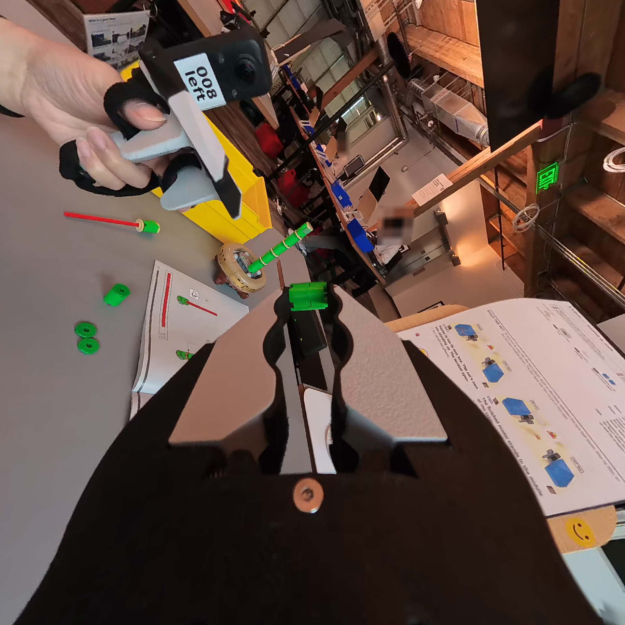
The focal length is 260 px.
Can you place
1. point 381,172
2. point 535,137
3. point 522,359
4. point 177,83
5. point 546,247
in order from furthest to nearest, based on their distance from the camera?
point 546,247 > point 535,137 > point 381,172 > point 522,359 > point 177,83

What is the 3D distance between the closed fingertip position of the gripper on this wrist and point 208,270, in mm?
363

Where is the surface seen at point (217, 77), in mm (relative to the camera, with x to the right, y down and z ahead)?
(-85, -212, 236)

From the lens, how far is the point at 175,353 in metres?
0.314

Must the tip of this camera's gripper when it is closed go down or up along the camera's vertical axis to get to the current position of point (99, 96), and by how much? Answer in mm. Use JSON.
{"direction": "up", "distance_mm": 141}

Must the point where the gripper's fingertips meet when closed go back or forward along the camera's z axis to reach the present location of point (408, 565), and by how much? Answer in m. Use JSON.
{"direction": "back", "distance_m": 0.111}

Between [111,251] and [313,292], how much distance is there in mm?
312

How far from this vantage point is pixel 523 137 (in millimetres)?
2926

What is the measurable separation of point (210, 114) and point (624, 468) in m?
3.921

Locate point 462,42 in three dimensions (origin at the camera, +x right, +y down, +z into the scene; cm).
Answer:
(239.5, -429.9, 418.0)

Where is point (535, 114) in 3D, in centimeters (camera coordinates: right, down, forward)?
(233.5, -207.3, 274.4)

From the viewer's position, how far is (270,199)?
328.4 centimetres

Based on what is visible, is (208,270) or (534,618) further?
(208,270)

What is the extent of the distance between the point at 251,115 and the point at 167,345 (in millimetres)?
1757

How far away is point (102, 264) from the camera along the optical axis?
305 millimetres

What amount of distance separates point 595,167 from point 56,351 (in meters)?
5.193

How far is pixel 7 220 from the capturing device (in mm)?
250

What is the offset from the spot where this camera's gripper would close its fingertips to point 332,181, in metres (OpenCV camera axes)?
(0.244, -1.576, 3.028)

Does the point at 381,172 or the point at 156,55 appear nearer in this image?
the point at 156,55

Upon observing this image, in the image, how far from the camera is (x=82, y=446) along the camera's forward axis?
0.213 m

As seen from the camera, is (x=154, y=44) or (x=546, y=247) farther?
(x=546, y=247)

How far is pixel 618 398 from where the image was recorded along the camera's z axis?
14.08 inches

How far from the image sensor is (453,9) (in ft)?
13.122

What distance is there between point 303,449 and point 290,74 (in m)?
6.556

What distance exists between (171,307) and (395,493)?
0.370 m

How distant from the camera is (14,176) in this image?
27.3 centimetres

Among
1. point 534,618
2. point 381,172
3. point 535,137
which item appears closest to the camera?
point 534,618
